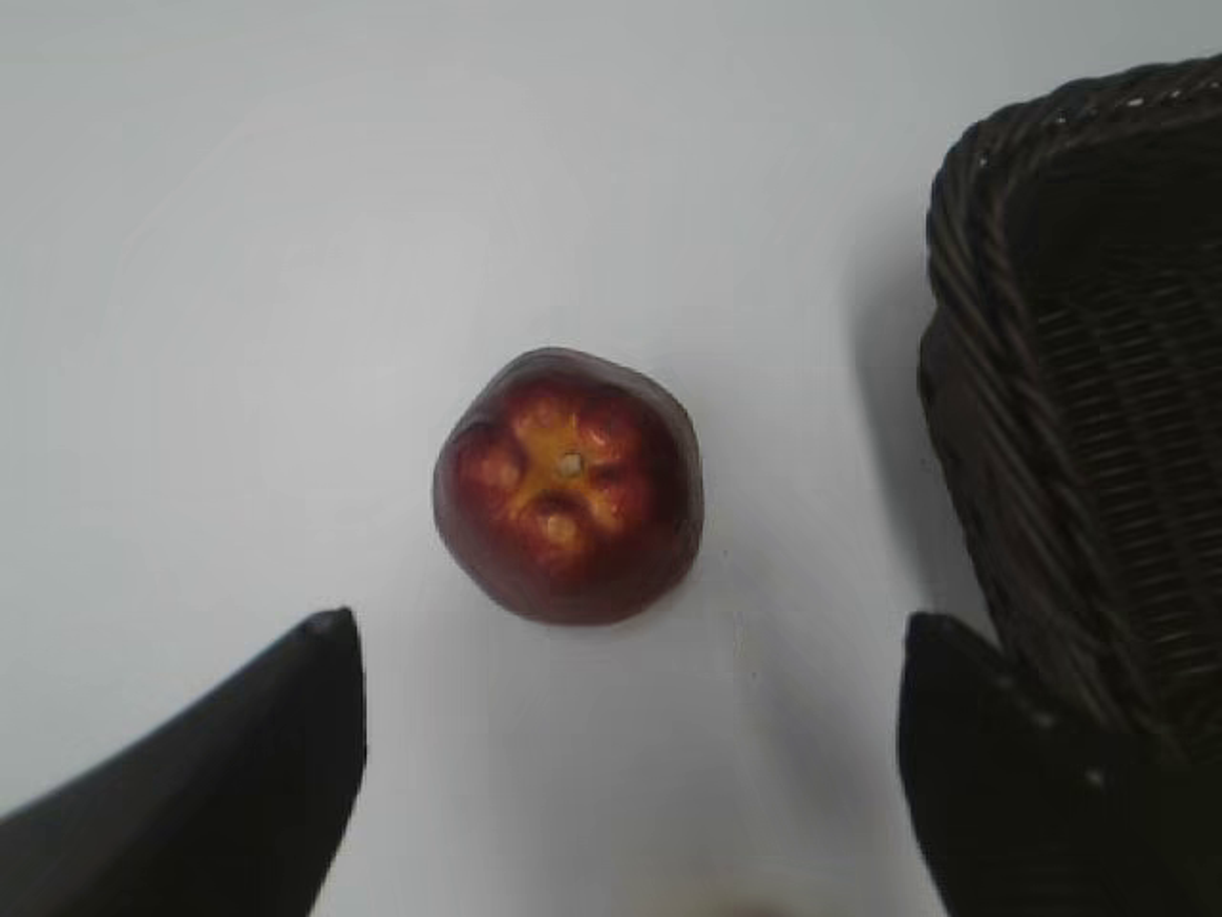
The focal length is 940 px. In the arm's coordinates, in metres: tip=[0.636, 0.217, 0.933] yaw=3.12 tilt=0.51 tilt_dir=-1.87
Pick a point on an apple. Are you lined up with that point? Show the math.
Apple: pixel (568, 488)
Where the gripper would land: (553, 607)
Error right in the image ≈ 0.002 m
Error up in the image ≈ 0.029 m
Image right, in the arm's axes = (cos(yaw), sin(yaw)) = (cos(3.12), sin(3.12)) = (-1.000, 0.022)
Image up, in the arm's axes = (-sin(yaw), cos(yaw)) = (-0.022, -1.000)
Move = error right · image right + error up · image up = 0.002 · (-1.000, 0.022) + 0.029 · (-0.022, -1.000) = (-0.003, -0.029) m
Goal = tip + move = (0.636, 0.217) + (-0.003, -0.029) = (0.633, 0.188) m
Distance to move = √((-0.003)² + (-0.029)²) = 0.029 m
Lined up (within 0.02 m)? 0.029 ≥ 0.02, so no
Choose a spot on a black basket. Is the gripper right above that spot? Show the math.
Black basket: pixel (1070, 383)
Where the gripper would land: (553, 607)
Error right in the image ≈ 0.179 m
Error up in the image ≈ 0.070 m
Image right, in the arm's axes = (cos(yaw), sin(yaw)) = (cos(3.12), sin(3.12)) = (-1.000, 0.022)
Image up, in the arm's axes = (-sin(yaw), cos(yaw)) = (-0.022, -1.000)
Move = error right · image right + error up · image up = 0.179 · (-1.000, 0.022) + 0.070 · (-0.022, -1.000) = (-0.181, -0.066) m
Goal = tip + move = (0.636, 0.217) + (-0.181, -0.066) = (0.455, 0.151) m
Distance to move = √((-0.181)² + (-0.066)²) = 0.193 m
Lined up (within 0.02 m)? 0.193 ≥ 0.02, so no
